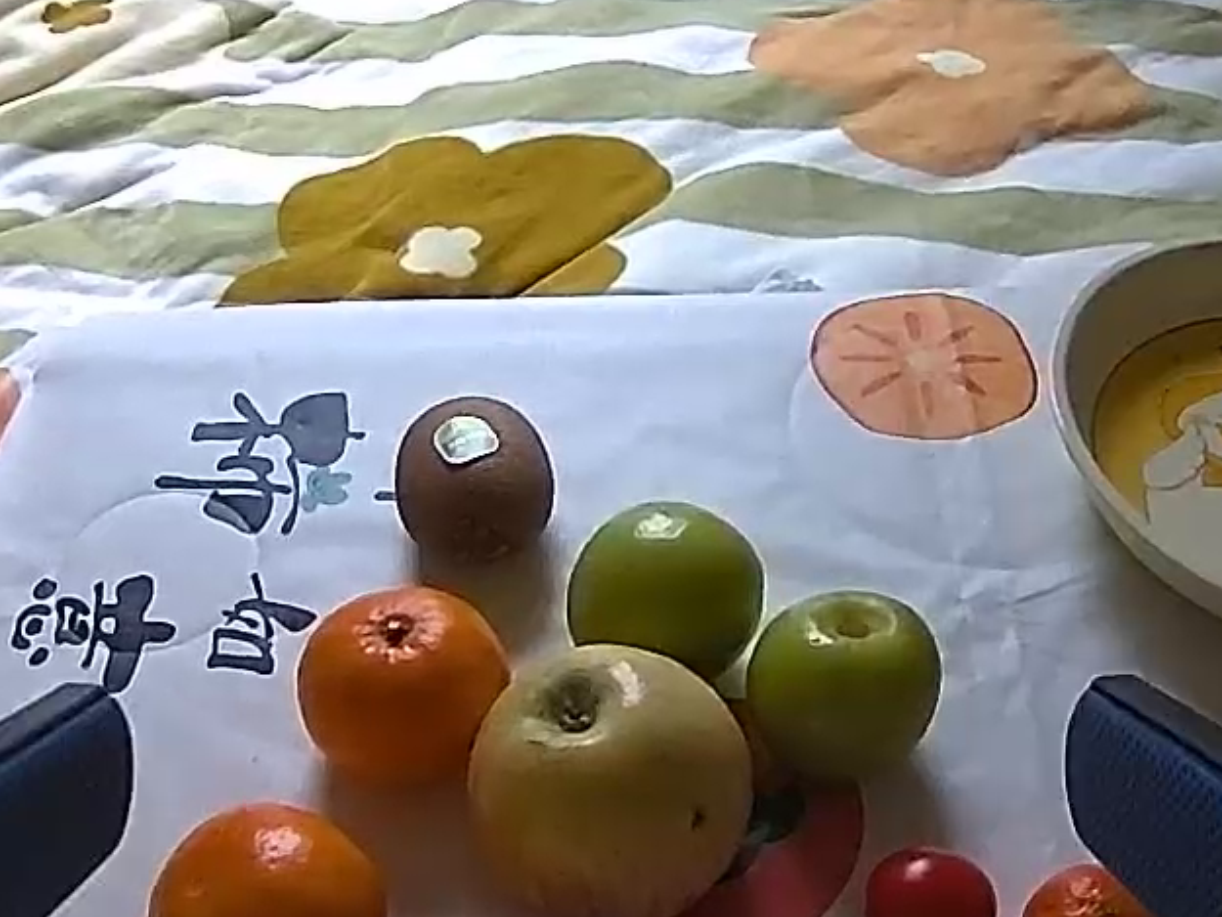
Operator: Were the photo printed and hung upside down on a wall, which of the tomato @ (931, 910) or the kiwi would be seen nearer the ceiling? Format: JSON
Robot: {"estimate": "the tomato"}
Operator: Making a two-panel strip of the kiwi and the tomato @ (931, 910) arranged as they are in the photo, which panel goes on the left, the kiwi or the tomato @ (931, 910)? Format: JSON
Robot: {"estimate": "the kiwi"}
Operator: Scrolling through this picture from its lower end, which of the kiwi or the tomato @ (931, 910) do you come across first? Format: JSON
Robot: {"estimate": "the tomato"}
Operator: To push the tomato @ (931, 910) off the farther of the photo's left and right edges, which side of it do I poke, left or right? Format: JSON
Robot: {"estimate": "right"}
